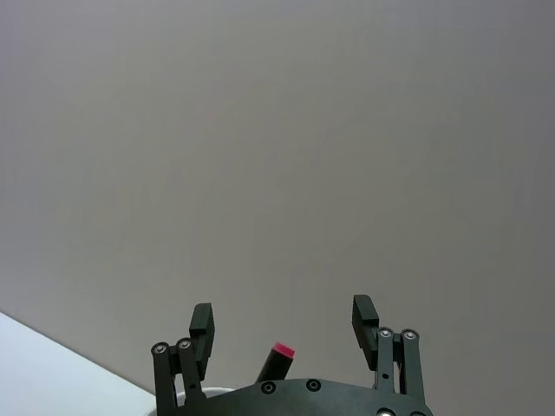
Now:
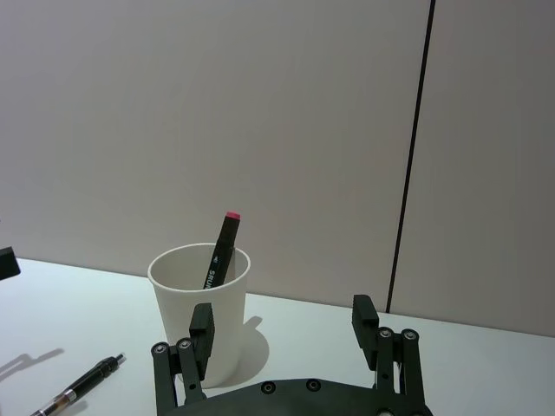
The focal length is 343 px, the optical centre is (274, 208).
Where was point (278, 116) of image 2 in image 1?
[380, 222]
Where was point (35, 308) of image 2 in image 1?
out of view
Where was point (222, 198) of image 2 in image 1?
[278, 316]
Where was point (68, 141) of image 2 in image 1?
[117, 204]
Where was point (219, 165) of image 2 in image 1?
[284, 271]
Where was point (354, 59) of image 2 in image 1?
[511, 162]
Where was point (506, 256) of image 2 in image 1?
out of view
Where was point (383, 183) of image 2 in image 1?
[540, 357]
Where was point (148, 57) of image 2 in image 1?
[229, 125]
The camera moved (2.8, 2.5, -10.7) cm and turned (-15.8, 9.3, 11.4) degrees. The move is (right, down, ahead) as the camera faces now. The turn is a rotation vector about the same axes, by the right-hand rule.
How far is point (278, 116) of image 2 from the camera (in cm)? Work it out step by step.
Same point in image 1: (380, 222)
Lens distortion: small
Without the rotation = (380, 222) rotated by (15.8, -9.3, -11.4) degrees = (315, 112)
Shift in x = 315 - 278 = 37 px
Pixels from centre = 315 - 274 = 41 px
Depth = (focal length * move right - pixels from centre * move ahead) / shift = (343 * 2.8 - 41 * (-10.7)) / 37 = (960.4 - (-438.7)) / 37 = 1399.1 / 37 = 37.8 cm
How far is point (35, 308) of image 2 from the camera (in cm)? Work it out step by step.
Same point in image 1: out of view, so can't triangulate
Estimated depth: about 43.3 cm
